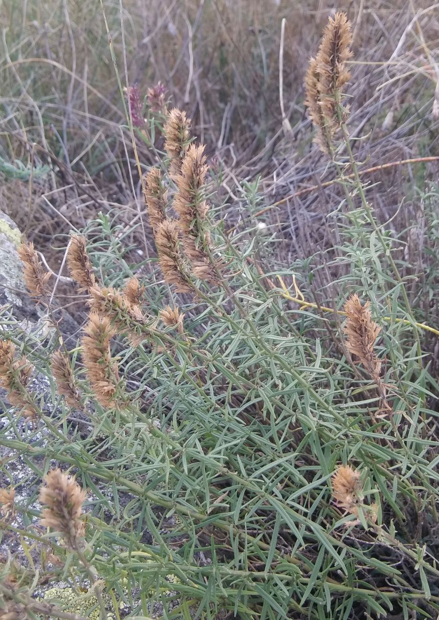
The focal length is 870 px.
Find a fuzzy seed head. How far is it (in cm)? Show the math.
Pixel: (100, 360)
Endpoints: (91, 289), (107, 406)
Span in pixels = √((107 − 91)² + (406 − 289)²) = 118 px
Real span ≈ 5.0 cm
Depth = focal length × real span / span in pixels = 870 × 5.0 / 118 = 36.9 cm
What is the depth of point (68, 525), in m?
0.332
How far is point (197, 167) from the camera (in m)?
0.390
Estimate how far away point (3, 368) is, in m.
0.383
